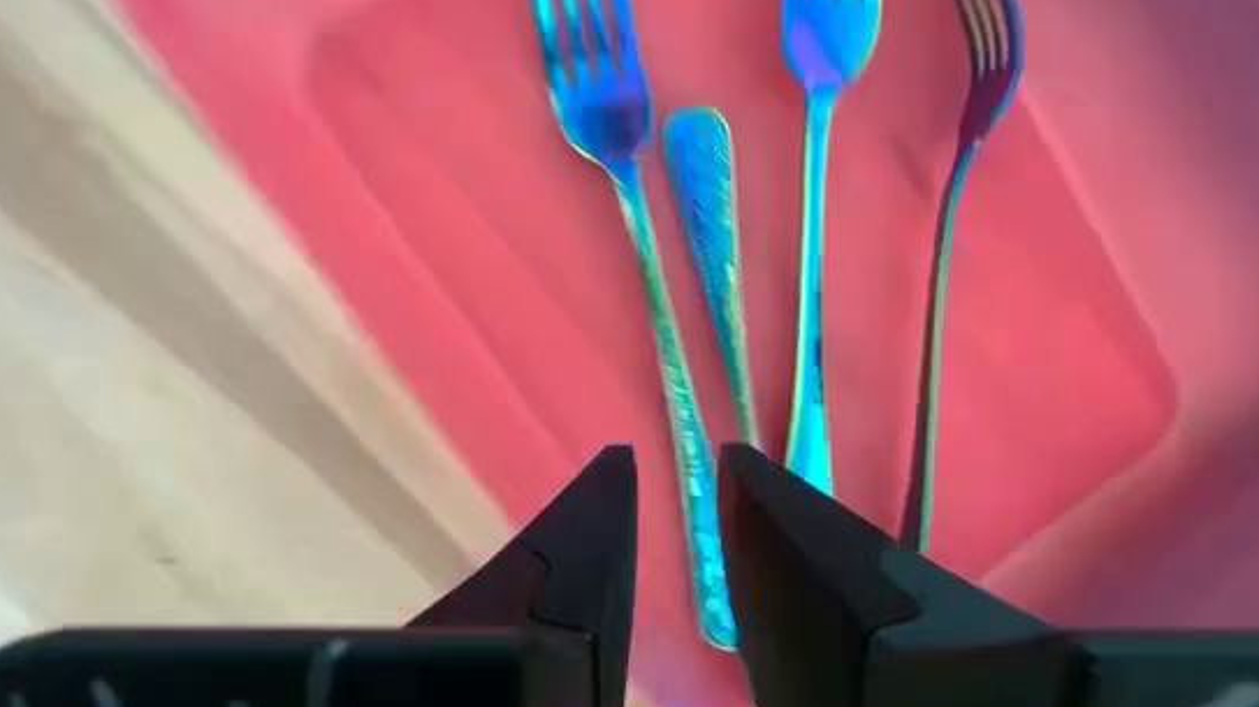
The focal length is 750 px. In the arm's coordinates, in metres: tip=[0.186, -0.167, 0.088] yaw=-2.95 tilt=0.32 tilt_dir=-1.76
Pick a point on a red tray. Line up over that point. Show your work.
Red tray: at (341, 202)
Spot straight below the gripper: (611, 388)
Offset right in the image ≈ -0.069 m
Offset up in the image ≈ 0.049 m
Image right, in the arm's axes = (cos(yaw), sin(yaw)) = (cos(-2.95), sin(-2.95)) = (-0.982, -0.190)
Image up, in the arm's axes = (-sin(yaw), cos(yaw)) = (0.190, -0.982)
Move = offset right · image right + offset up · image up = -0.069 · (-0.982, -0.190) + 0.049 · (0.190, -0.982) = (0.077, -0.035) m
Goal = tip + move = (0.186, -0.167) + (0.077, -0.035) = (0.263, -0.202) m
Length of the move = √(0.077² + (-0.035)²) = 0.085 m
Lined up already (within 0.02 m)? 0.085 ≥ 0.02, so no
